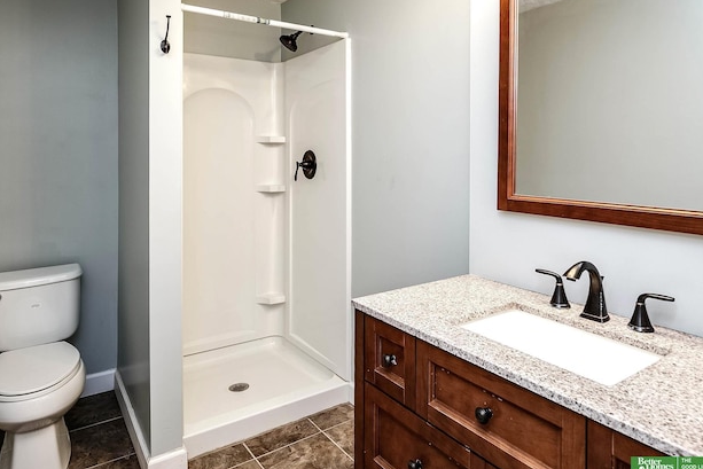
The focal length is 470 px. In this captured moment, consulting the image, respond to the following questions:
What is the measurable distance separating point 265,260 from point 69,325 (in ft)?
4.00

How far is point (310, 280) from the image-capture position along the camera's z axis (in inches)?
115

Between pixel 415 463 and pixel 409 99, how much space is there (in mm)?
1453

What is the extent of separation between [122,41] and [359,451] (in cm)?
230

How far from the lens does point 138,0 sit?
2023 mm

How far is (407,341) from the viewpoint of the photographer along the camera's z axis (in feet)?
4.22

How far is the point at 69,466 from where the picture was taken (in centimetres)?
207

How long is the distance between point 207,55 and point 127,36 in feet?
2.05

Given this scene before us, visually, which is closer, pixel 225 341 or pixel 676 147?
pixel 676 147

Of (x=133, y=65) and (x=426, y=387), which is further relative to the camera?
(x=133, y=65)

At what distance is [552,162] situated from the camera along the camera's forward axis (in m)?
1.53

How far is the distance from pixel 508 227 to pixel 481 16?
0.76 meters

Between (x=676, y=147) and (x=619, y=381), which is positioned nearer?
(x=619, y=381)

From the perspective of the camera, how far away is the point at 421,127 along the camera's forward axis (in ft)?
6.69

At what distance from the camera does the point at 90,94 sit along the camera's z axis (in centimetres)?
257

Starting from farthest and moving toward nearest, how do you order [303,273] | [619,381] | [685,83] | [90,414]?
[303,273] > [90,414] > [685,83] > [619,381]

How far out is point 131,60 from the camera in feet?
7.22

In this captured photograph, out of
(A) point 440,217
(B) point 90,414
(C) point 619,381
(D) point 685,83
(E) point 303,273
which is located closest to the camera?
(C) point 619,381

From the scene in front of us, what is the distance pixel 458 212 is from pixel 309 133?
1.27 m

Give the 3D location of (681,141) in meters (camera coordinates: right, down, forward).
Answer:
(0.84, -0.24, 1.22)

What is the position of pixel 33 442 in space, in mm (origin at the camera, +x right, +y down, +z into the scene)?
(-1316, 859, 1954)

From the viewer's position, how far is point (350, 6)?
2.43m

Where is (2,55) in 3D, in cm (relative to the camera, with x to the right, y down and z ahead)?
(-175, -90, 236)
